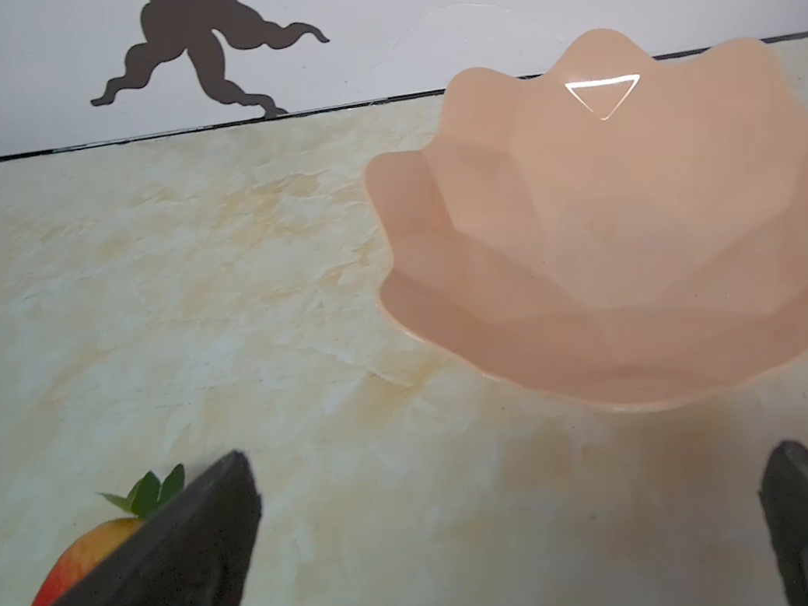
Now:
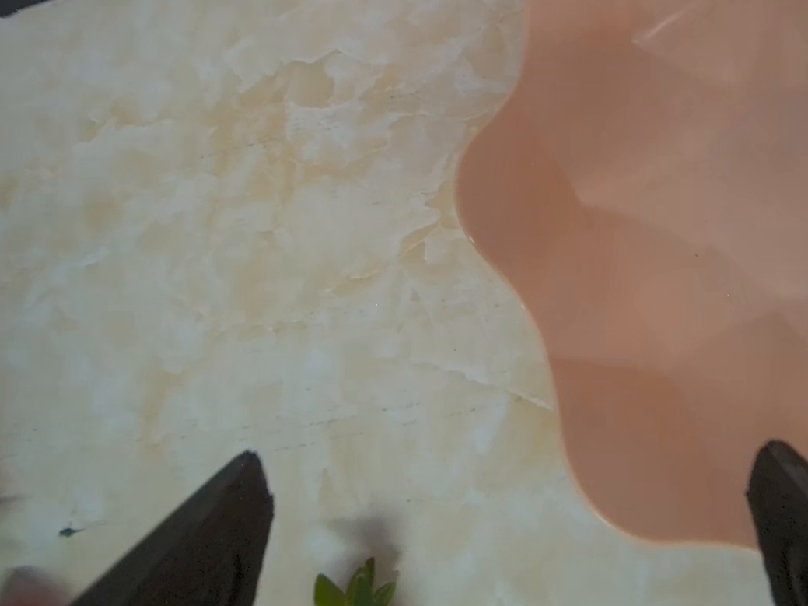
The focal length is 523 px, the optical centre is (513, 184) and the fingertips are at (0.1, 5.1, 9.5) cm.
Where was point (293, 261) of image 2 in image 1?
[239, 280]
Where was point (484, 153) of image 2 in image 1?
[389, 165]
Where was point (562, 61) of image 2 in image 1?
[459, 150]
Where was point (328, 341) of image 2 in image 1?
[239, 332]
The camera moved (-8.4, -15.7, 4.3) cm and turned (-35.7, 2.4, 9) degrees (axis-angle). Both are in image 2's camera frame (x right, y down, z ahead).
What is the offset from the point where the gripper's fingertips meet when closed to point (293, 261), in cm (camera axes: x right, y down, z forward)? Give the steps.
Same point in image 1: (239, 280)
Lens distortion: small
Corrected for the turn = (239, 280) rotated by (35.7, -2.4, -9) degrees = (185, -13)
Parallax in y = -13 - 261 = -274 px
Pixels from centre = -13 - 184 = -197 px
Depth = (focal length * move down - pixels from centre * move ahead) / parallax = (523 * (-15.7) - (-197) * 4.3) / (-274) = (-8211.1 - (-847.1)) / (-274) = -7364 / (-274) = 26.9 cm
Right of the camera ≈ -11.3 cm
Down from the camera ≈ 3.7 cm
Offset = (right, down, depth) - fingertips = (-11.3, 3.7, 26.9) - (0.1, 5.1, 9.5) = (-11.4, -1.4, 17.4) cm
Is that point where the fingertips would close? no
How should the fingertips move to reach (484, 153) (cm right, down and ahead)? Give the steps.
Same point in image 1: (389, 165)
Lens distortion: small
Corrected for the turn = (389, 165) rotated by (35.7, -2.4, -9) degrees = (298, -192)
Parallax in y = -192 - 153 = -345 px
Pixels from centre = -192 - 184 = -376 px
Depth = (focal length * move down - pixels from centre * move ahead) / parallax = (523 * (-15.7) - (-376) * 4.3) / (-345) = (-8211.1 - (-1616.8)) / (-345) = -6594.3 / (-345) = 19.1 cm
Right of the camera = (x - centre x) * depth / focal length = (484 - 513) * 19.1 / 523 = -1.1 cm
Down from the camera = (y - centre y) * depth / focal length = (153 - 184) * 19.1 / 523 = -1.1 cm
Offset = (right, down, depth) - fingertips = (-1.1, -1.1, 19.1) - (0.1, 5.1, 9.5) = (-1.2, -6.2, 9.6) cm
Is that point where the fingertips would close? no
